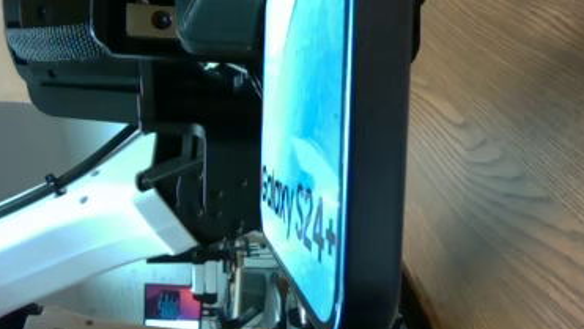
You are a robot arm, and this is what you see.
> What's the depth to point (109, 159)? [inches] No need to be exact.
12
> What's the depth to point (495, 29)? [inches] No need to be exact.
16
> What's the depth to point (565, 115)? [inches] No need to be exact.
13
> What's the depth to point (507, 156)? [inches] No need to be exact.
15
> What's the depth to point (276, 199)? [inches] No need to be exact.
4
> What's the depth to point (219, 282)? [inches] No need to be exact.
102
